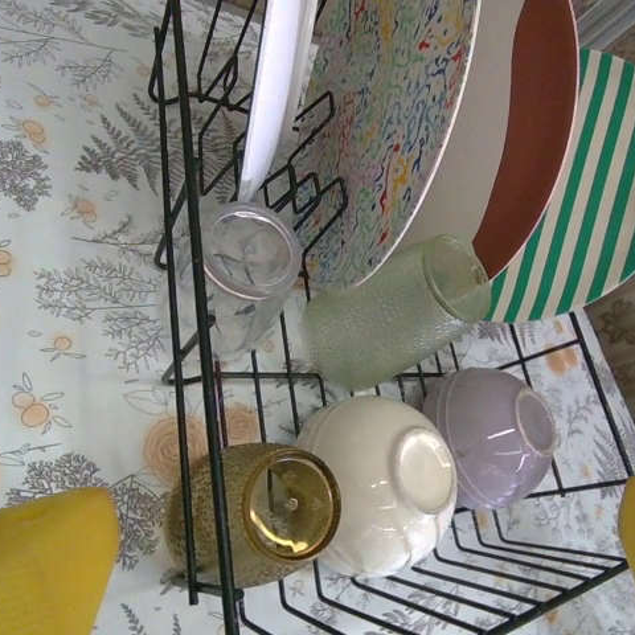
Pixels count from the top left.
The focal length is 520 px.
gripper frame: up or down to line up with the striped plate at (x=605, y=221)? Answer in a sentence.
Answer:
For pointing at the striped plate at (x=605, y=221), the required vertical shift in the gripper's own frame is down.
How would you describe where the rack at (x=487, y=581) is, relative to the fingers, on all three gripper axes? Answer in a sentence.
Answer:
For the tool tip to get to the rack, move it 4.1 inches right, 11.9 inches down and 8.4 inches forward.
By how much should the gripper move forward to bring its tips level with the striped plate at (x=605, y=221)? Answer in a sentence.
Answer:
The approach-axis offset between the TCP and the striped plate is 12.7 inches.
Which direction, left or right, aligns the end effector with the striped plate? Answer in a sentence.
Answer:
To grasp the striped plate, the jaws have to slide right.
